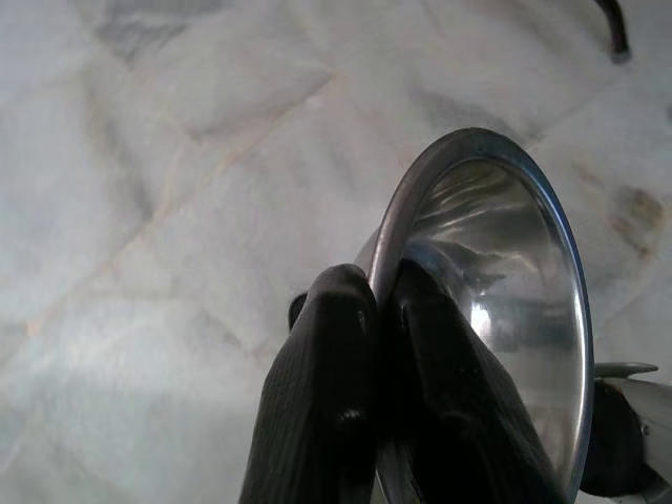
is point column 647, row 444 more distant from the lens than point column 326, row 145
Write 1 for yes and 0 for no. 0
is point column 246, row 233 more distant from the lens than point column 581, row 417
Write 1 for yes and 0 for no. 1
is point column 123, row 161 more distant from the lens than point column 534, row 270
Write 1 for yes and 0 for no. 1
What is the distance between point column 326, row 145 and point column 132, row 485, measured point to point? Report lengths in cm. about 59.1 centimetres
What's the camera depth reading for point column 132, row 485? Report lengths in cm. about 62.1 centimetres
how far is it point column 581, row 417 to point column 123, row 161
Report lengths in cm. about 67.7 centimetres
